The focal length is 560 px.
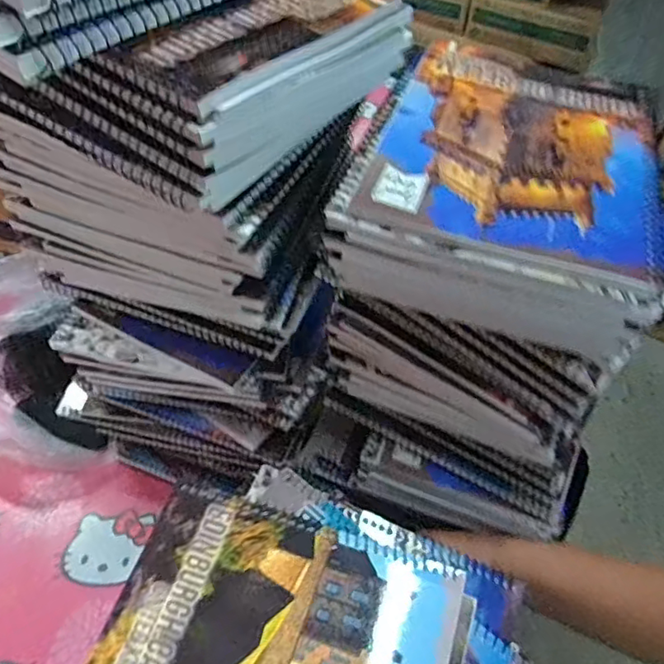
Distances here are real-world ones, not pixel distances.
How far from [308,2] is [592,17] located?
68.17 inches

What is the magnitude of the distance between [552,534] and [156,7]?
0.416 metres

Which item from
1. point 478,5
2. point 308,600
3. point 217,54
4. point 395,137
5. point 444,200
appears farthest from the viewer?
point 478,5

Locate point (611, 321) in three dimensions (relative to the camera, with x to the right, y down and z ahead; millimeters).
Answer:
(130, -5, 254)

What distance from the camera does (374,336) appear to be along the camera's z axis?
0.374 metres

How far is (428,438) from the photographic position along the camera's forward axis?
0.430 m

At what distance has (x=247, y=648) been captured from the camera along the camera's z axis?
32.6 cm

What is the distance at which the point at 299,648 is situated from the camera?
324 mm

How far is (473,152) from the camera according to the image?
30.0 cm

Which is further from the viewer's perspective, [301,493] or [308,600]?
[301,493]

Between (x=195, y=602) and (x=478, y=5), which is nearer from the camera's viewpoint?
(x=195, y=602)

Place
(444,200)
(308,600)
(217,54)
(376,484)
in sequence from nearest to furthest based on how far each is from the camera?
(217,54) → (444,200) → (308,600) → (376,484)

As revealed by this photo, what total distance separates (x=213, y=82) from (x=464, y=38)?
1878mm

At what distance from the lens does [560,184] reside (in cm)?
28.6

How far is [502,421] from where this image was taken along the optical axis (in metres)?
0.343

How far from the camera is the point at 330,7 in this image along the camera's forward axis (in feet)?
0.916

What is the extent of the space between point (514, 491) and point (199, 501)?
0.227 m

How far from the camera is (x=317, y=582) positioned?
34.4 cm

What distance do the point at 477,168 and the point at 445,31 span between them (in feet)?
6.005

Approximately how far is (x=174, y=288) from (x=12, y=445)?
0.318 metres

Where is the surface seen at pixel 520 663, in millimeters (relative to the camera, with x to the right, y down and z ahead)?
(114, 199, 331)

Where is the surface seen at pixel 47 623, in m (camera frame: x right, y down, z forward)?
(-0.257, 0.265, 0.516)

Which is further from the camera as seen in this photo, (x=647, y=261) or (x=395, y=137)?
(x=395, y=137)
